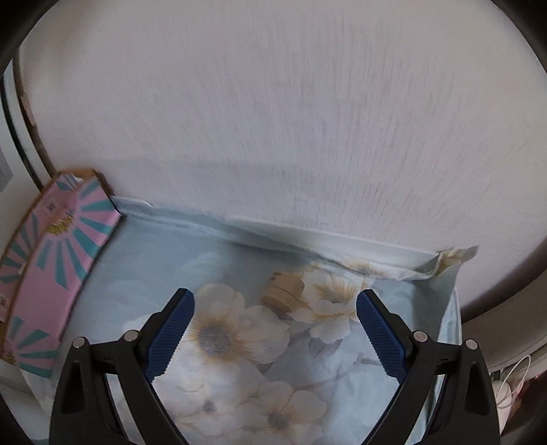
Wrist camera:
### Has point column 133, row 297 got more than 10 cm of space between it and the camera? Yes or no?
Yes.

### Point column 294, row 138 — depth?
13.5 cm.

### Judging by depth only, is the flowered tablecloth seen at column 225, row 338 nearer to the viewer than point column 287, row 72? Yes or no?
No.

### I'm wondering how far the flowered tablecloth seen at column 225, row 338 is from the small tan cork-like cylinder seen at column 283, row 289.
7.8 cm.

